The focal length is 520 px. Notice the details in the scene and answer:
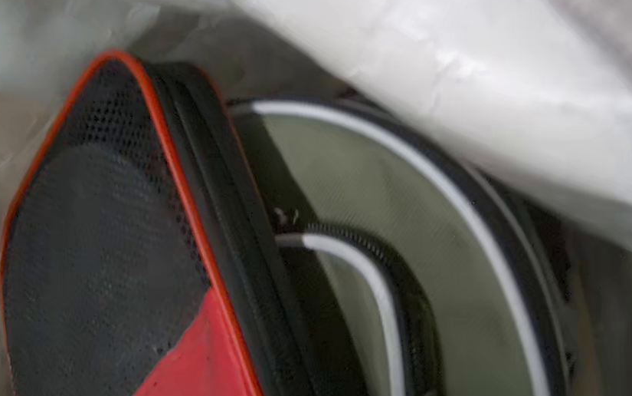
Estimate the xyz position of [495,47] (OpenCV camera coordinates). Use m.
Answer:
(0.035, -0.028, 0.102)

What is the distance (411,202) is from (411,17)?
0.071 m

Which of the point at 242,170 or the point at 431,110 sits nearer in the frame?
the point at 431,110

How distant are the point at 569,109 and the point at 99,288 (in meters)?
0.170

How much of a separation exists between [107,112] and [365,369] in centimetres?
12.3

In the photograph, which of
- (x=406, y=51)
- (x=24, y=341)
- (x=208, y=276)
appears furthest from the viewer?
(x=24, y=341)

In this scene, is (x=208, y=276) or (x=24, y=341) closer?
(x=208, y=276)

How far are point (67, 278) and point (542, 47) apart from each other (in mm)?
191

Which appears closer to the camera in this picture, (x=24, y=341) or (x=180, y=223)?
(x=180, y=223)

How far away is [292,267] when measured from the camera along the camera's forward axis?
0.183 m

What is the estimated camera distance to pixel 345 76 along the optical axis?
0.131 metres

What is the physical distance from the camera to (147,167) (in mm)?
175

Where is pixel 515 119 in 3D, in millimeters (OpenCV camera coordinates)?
(41, -15, 106)

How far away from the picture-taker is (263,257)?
0.165 meters

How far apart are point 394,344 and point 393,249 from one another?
0.028 m

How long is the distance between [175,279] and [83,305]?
0.190 ft

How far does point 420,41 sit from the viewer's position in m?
0.110

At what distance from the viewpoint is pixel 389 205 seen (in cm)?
17.2

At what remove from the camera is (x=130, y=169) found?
18.1 cm

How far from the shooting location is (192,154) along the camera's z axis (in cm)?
16.5

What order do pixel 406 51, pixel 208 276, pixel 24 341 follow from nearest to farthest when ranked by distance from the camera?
1. pixel 406 51
2. pixel 208 276
3. pixel 24 341

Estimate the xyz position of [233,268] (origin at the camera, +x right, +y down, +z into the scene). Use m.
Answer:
(-0.026, 0.020, 0.159)

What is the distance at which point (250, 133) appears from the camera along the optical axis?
7.70 inches
